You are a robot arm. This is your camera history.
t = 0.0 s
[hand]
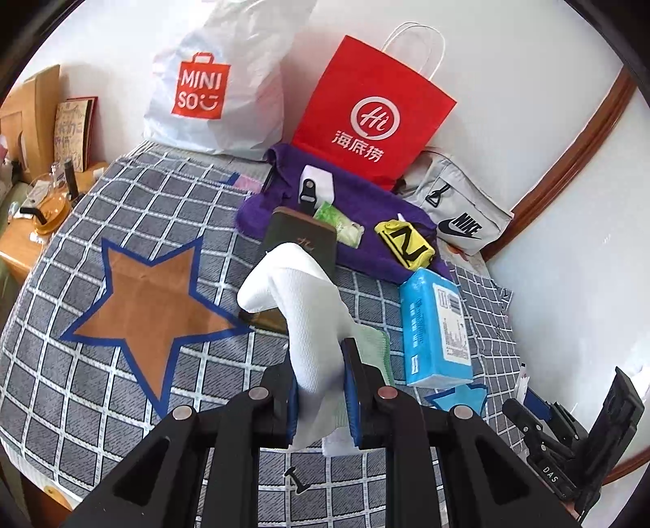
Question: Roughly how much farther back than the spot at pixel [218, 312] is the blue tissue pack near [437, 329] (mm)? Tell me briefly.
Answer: About 45 millimetres further away.

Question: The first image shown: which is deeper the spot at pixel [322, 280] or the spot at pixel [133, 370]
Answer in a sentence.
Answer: The spot at pixel [133, 370] lies farther out.

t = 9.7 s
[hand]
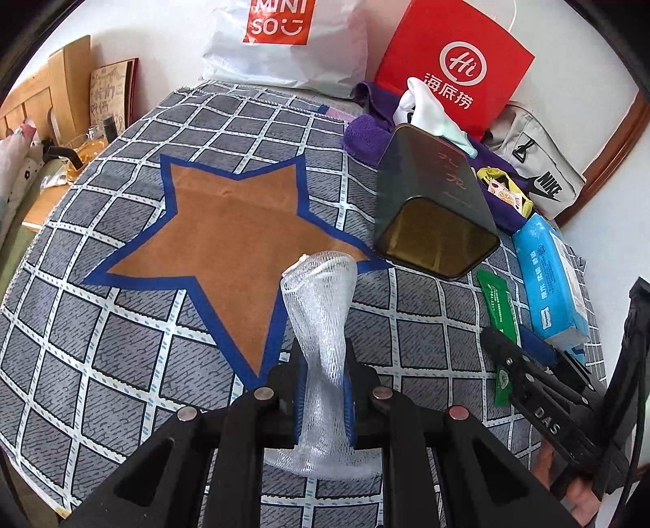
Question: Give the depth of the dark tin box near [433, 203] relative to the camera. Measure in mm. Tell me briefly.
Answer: Maybe 129 millimetres.

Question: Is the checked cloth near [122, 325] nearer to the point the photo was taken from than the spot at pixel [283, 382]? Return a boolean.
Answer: False

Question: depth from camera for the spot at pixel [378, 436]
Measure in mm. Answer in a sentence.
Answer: I'd estimate 61 millimetres.

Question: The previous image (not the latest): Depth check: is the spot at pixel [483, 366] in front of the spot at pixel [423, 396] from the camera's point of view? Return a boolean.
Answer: False

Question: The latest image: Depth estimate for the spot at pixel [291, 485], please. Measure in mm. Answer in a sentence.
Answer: It's roughly 93 millimetres from the lens.

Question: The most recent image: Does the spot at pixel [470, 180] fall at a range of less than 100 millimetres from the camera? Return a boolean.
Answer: False

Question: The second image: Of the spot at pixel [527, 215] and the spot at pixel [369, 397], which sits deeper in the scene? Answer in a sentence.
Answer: That's the spot at pixel [527, 215].

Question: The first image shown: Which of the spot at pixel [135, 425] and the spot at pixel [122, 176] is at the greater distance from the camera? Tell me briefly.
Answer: Probably the spot at pixel [122, 176].

